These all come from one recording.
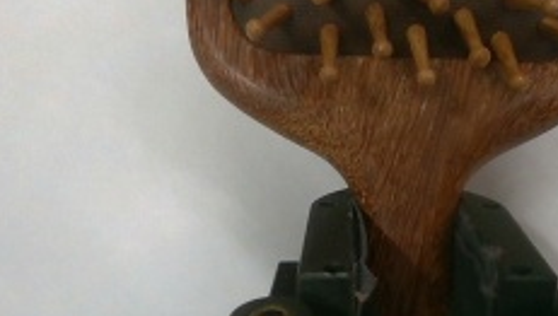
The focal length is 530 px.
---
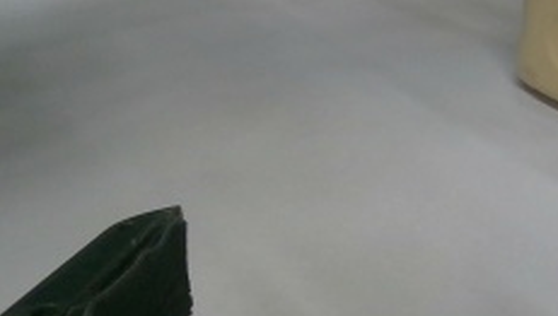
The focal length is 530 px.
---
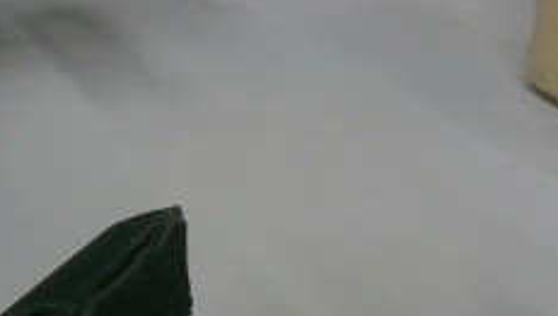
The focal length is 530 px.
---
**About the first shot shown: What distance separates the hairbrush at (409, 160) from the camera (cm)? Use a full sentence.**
From the lens, the hairbrush at (409, 160) is about 8 cm away.

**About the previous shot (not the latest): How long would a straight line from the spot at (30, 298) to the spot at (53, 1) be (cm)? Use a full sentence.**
The distance separating the spot at (30, 298) and the spot at (53, 1) is roughly 44 cm.

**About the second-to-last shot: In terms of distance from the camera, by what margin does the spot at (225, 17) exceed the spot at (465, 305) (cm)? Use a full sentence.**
The depth offset of the spot at (225, 17) relative to the spot at (465, 305) is 21 cm.

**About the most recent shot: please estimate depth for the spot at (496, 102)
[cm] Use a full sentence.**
The spot at (496, 102) appears at a camera distance of 28 cm.

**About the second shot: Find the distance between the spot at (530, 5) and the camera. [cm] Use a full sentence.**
Seen from the camera, the spot at (530, 5) lies at a depth of 25 cm.

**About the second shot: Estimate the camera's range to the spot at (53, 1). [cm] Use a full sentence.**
From the lens, the spot at (53, 1) is about 46 cm away.

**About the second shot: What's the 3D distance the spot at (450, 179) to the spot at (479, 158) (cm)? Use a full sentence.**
The Euclidean distance from the spot at (450, 179) to the spot at (479, 158) measures 2 cm.

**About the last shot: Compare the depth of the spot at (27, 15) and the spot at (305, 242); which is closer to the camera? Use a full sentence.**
Between the spot at (27, 15) and the spot at (305, 242), the one more in the foreground is the spot at (305, 242).

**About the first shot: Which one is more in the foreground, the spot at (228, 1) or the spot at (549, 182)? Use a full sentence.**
In the comparison between the spot at (228, 1) and the spot at (549, 182), the closer to the camera is the spot at (228, 1).

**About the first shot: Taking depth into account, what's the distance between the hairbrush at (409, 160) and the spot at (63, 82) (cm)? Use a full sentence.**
Measured point to point, the hairbrush at (409, 160) and the spot at (63, 82) are 11 cm apart.

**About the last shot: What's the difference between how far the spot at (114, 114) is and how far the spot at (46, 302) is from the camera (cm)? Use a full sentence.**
The camera's distance to the spot at (114, 114) is greater than its distance to the spot at (46, 302) by 25 cm.

